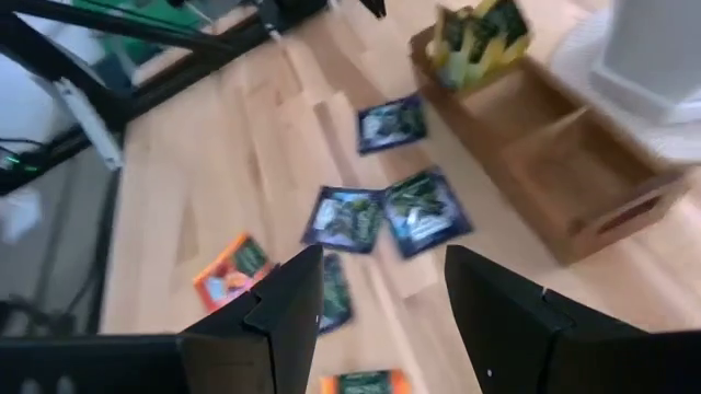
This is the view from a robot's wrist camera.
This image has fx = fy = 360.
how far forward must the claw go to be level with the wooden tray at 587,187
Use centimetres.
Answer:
Around 15.8 centimetres.
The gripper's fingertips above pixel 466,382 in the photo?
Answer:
Yes.
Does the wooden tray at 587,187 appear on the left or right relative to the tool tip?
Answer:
Right.
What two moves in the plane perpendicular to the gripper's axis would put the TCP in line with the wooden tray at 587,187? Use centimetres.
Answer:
16.4 centimetres to the right; 3.1 centimetres down.
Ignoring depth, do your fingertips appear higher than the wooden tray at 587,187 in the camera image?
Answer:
No.
